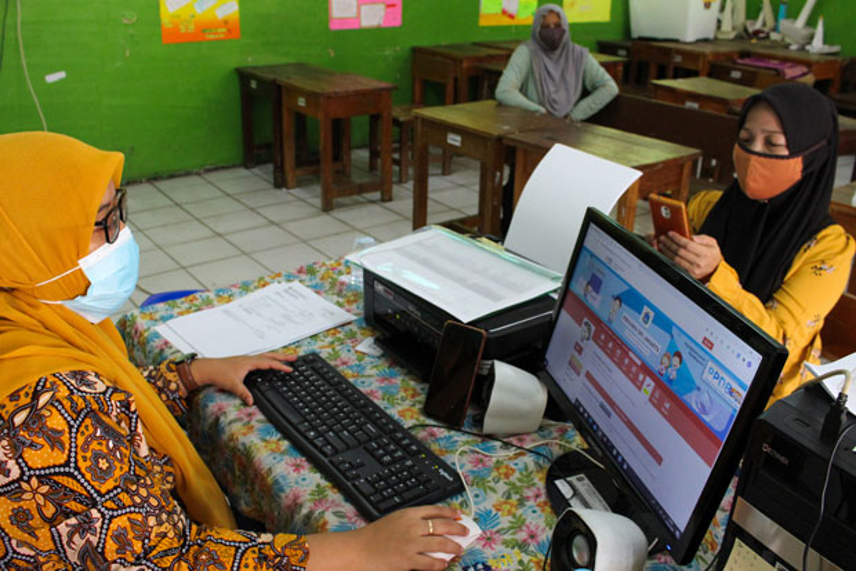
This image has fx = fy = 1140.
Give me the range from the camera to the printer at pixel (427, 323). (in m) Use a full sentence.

Measured from the camera, the printer at pixel (427, 323) is 1.75m away.

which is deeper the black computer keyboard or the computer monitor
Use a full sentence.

Given the black computer keyboard and the computer monitor, the farther one from the lens is the black computer keyboard.

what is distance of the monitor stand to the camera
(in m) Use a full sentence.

The z-distance from the camera to the monitor stand is 1.54m.

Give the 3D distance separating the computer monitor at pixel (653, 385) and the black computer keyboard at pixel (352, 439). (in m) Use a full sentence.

The segment joining the computer monitor at pixel (653, 385) and the black computer keyboard at pixel (352, 439) has a length of 0.44m.

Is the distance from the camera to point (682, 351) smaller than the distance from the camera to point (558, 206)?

Yes.

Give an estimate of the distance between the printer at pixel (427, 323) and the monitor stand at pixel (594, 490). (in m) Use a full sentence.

distance from the printer at pixel (427, 323) to the monitor stand at pixel (594, 490) is roughly 0.38m

